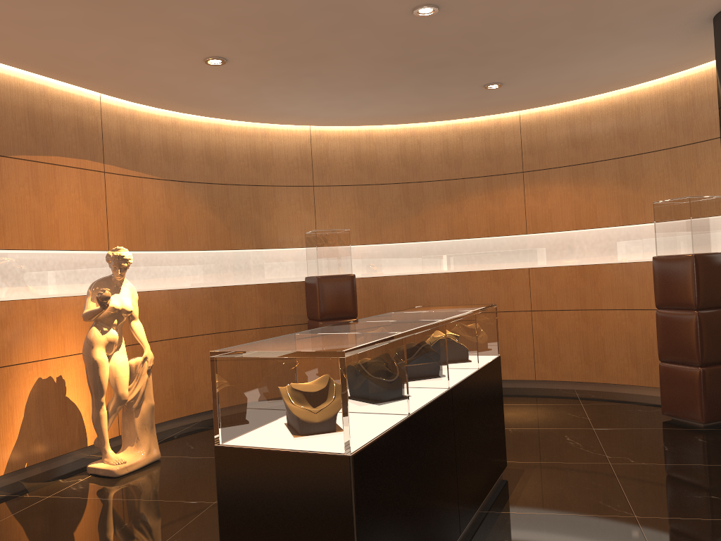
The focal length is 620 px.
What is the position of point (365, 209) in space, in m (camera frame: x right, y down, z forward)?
(0.07, -0.76, 7.77)

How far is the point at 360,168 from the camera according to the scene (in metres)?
7.77

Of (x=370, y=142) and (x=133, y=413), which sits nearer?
(x=133, y=413)

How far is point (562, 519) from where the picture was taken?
3.64m

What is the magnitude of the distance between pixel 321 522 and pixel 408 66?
4299mm

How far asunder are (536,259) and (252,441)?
568 cm

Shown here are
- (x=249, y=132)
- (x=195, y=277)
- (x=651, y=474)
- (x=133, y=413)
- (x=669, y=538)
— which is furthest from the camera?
(x=249, y=132)

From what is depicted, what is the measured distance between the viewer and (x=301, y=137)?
24.9 feet

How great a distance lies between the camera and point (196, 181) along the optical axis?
6.83 m

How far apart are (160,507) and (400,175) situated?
491 centimetres

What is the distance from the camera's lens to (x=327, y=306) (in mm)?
6737

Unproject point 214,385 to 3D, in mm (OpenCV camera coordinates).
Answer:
(-580, 457, 2478)

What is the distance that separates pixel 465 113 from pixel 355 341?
5425 millimetres

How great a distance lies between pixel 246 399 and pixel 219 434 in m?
0.20

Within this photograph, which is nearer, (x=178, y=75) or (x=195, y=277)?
(x=178, y=75)

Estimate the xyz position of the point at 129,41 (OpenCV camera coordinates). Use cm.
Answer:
(-171, -169, 461)

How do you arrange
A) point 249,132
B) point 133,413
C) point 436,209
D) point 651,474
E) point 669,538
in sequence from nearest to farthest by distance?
point 669,538, point 651,474, point 133,413, point 249,132, point 436,209

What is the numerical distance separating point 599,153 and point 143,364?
17.3 ft

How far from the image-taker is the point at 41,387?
518 centimetres

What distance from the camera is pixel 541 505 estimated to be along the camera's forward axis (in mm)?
3864

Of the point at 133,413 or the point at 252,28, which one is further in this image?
the point at 133,413

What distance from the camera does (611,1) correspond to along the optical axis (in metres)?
4.41

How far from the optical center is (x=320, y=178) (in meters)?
7.65
